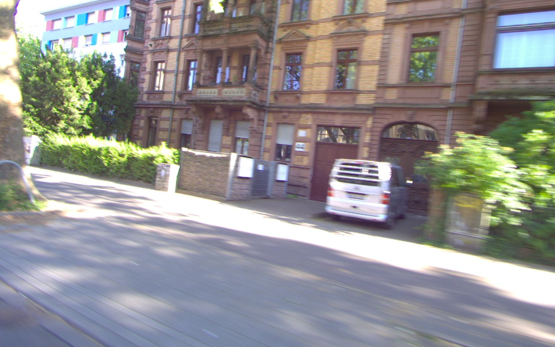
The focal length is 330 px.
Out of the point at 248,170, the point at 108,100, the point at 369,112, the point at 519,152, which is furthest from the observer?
the point at 108,100

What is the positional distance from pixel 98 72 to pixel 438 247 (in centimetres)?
1812

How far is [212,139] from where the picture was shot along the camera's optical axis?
64.7 ft

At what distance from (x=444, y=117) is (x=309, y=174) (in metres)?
6.47

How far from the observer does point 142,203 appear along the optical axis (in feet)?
31.1

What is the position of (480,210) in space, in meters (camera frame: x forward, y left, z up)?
(7.53, -4.71, -0.83)

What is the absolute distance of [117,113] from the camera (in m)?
18.3

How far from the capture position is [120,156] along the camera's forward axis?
48.2ft

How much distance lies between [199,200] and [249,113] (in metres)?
6.95

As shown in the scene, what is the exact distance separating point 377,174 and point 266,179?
6067 millimetres

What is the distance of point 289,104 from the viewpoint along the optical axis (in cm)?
1725

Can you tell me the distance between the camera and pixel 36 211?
6.61 meters

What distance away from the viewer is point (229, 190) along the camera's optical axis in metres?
12.0

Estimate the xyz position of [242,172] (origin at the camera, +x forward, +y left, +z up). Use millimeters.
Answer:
(12313, 1302, 46)

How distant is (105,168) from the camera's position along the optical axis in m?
15.2

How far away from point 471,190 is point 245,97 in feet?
39.7

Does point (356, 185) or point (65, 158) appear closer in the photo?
point (356, 185)

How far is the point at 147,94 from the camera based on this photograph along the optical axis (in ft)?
73.9

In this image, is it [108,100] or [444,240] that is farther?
[108,100]

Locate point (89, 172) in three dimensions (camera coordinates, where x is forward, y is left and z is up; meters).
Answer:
(15.68, 8.90, 0.06)

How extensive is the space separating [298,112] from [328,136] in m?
2.54

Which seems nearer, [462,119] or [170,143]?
[462,119]

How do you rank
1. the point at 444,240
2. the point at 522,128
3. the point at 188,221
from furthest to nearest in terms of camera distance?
the point at 522,128, the point at 444,240, the point at 188,221
